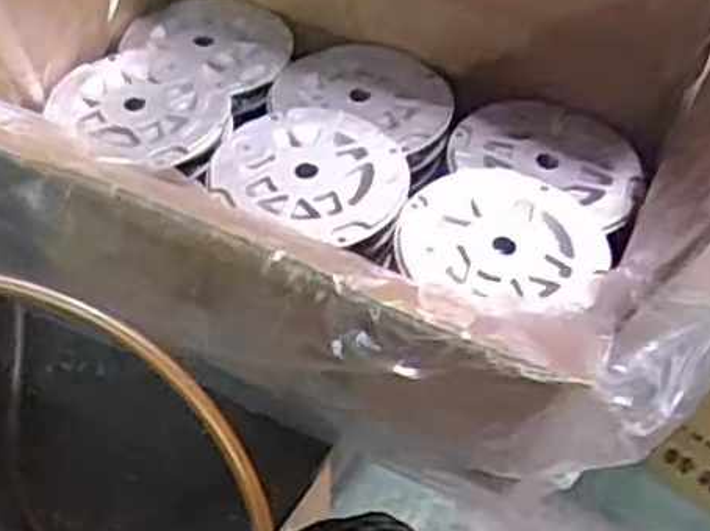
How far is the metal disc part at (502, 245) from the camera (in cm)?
62.7
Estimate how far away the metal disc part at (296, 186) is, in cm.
67.5
